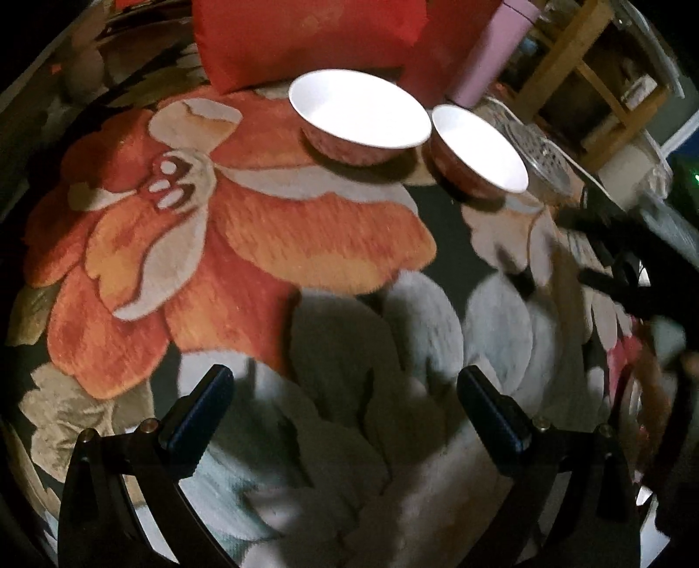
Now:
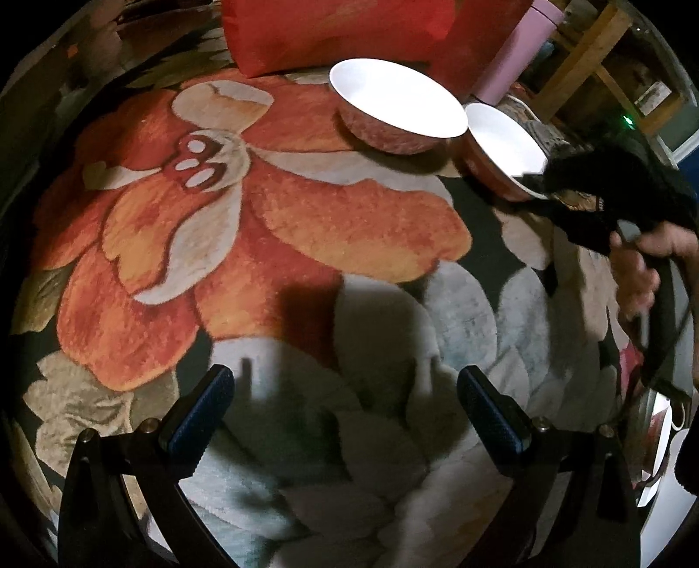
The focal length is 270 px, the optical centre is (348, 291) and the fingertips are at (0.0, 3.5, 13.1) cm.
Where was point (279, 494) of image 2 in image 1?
[245, 497]
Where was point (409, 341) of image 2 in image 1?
[367, 352]
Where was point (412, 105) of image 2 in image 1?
[376, 115]
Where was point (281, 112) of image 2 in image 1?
[248, 129]
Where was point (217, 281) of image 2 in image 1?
[184, 297]
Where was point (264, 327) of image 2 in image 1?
[226, 340]
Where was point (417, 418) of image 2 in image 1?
[376, 427]
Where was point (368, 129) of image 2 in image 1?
[325, 143]
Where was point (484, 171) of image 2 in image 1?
[456, 171]
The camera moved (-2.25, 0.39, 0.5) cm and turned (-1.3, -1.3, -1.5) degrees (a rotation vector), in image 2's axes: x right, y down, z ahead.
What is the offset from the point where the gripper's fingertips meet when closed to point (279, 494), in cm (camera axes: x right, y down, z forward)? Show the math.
Match in image 1: (245, 497)
Lens distortion: too large to triangulate
Estimated depth: about 11.3 cm
Right of the camera: about -3.7 cm
Down from the camera: about 11.2 cm
From the fingertips = (right, down, depth) - fingertips = (-3.7, 11.2, 11.3) - (0.0, 3.5, 13.1) = (-3.7, 7.7, -1.8) cm
Between the fingers? no
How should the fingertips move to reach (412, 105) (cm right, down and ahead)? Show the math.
Match in image 1: (376, 115)
Lens distortion: too large to triangulate
Estimated depth: about 19.1 cm
Right of the camera: about 5.6 cm
Down from the camera: about -16.3 cm
From the fingertips = (right, down, depth) - fingertips = (5.6, -16.3, 19.1) - (0.0, 3.5, 13.1) = (5.6, -19.8, 6.0) cm
Between the fingers? no
